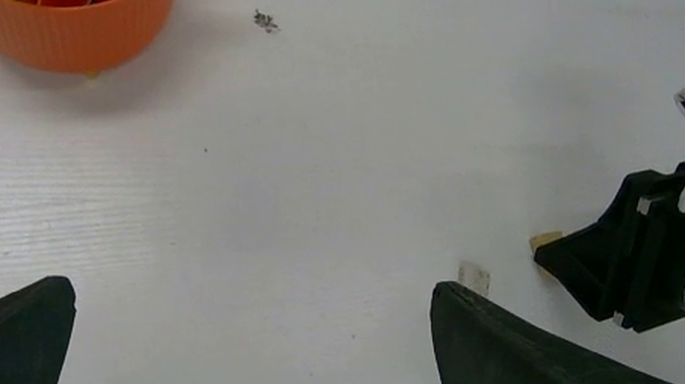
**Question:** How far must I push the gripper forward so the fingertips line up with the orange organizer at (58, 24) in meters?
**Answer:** 0.208m.

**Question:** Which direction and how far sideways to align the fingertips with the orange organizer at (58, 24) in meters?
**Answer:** 0.113m left.

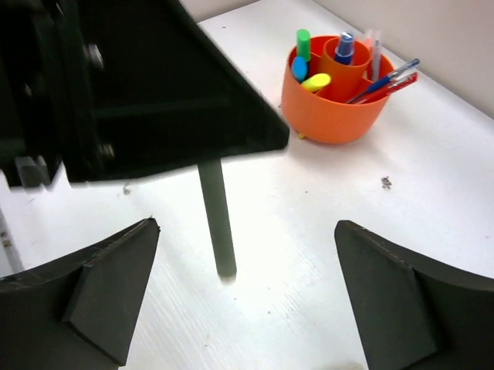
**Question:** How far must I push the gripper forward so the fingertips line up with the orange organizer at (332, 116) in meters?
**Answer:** 0.240m.

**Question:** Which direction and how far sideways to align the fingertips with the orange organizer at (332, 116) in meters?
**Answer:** 0.111m right.

